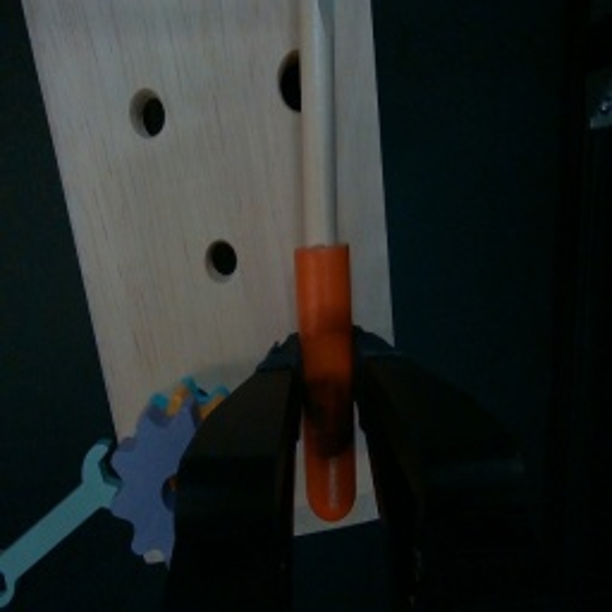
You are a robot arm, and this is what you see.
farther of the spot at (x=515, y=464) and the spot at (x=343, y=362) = spot at (x=343, y=362)
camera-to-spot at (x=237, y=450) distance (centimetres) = 7.6
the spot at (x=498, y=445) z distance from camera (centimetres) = 7.4
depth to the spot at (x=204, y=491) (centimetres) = 7.1
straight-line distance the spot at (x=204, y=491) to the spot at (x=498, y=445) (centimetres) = 5.8
